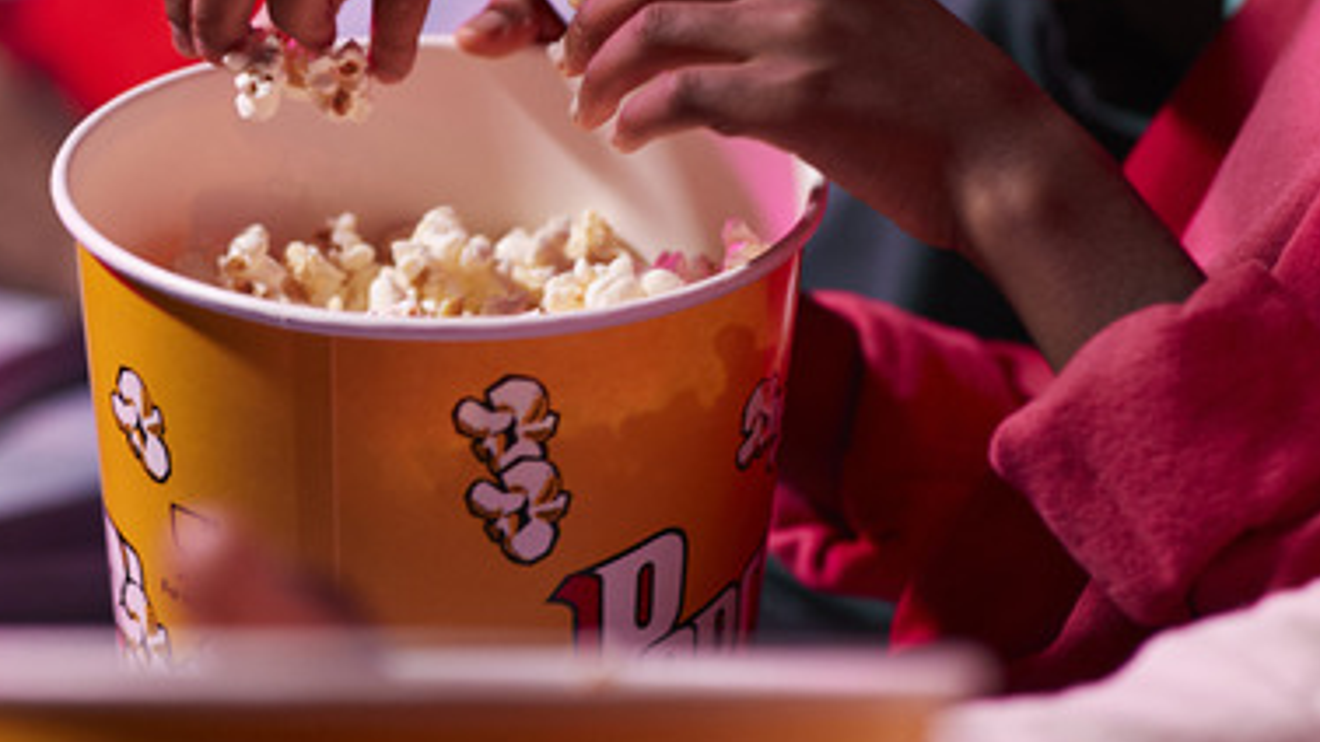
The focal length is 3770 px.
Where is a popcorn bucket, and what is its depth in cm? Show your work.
Location: (439, 407)
Edge pixels: (82, 281), (775, 442)
Size in pixels = √((775 - 82)² + (442 - 281)²) = 711 px
Physical size ≈ 17.5 cm
Distance = focal length × physical size / size in pixels = 3770 × 17.5 / 711 = 92.8 cm
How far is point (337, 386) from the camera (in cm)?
89.9
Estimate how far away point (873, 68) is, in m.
0.92
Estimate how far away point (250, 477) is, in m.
0.92
